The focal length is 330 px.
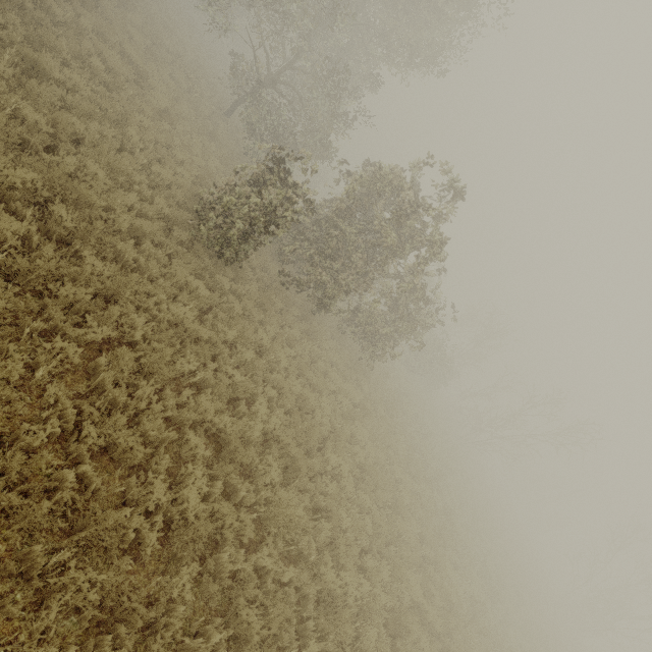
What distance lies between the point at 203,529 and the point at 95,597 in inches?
56.2

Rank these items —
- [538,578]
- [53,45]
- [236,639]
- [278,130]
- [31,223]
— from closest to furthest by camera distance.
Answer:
1. [236,639]
2. [31,223]
3. [53,45]
4. [278,130]
5. [538,578]

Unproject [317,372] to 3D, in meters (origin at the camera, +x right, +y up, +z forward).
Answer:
(-0.32, -1.70, 11.95)

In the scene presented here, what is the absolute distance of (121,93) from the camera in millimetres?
10570

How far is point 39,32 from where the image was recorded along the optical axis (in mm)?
8133

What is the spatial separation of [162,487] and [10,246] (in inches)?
175

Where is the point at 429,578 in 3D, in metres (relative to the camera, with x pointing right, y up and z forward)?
(3.36, -8.19, 10.59)

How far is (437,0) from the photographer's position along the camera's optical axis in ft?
51.2

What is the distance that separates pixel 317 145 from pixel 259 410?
697 inches

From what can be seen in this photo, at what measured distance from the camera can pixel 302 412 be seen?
9.93 m

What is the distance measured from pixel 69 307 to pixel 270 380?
5148 millimetres

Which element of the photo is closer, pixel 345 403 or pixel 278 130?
pixel 345 403

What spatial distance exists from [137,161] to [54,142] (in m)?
2.10

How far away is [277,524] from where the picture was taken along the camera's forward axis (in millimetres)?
6258

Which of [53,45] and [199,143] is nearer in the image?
[53,45]

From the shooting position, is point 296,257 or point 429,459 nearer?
point 296,257

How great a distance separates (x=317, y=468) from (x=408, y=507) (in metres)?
6.16

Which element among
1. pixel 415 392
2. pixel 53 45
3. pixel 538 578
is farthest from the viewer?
pixel 538 578

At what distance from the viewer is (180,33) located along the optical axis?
22.2 meters

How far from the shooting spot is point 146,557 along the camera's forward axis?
4457mm

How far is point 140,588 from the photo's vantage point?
4281 millimetres

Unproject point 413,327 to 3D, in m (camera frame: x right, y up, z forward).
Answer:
(3.89, -0.07, 14.56)

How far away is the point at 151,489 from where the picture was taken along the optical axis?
4.61m
